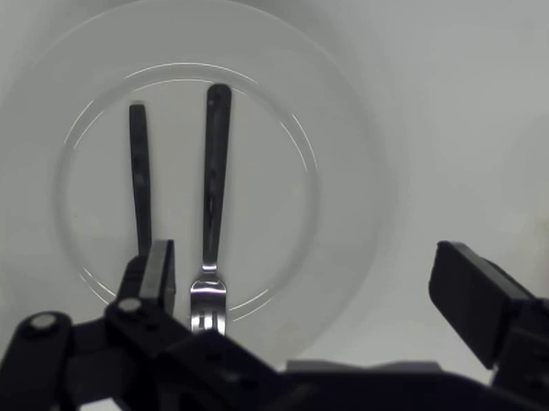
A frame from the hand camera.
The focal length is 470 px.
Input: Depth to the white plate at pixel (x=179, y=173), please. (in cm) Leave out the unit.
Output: 31.1
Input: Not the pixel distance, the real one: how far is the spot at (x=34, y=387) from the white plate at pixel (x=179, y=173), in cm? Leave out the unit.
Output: 23.7
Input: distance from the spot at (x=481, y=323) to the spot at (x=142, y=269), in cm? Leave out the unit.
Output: 9.6
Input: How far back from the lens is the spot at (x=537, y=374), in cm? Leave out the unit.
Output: 9.4
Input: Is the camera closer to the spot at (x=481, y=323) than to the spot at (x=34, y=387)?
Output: no
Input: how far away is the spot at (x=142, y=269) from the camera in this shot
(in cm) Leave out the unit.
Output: 13.5
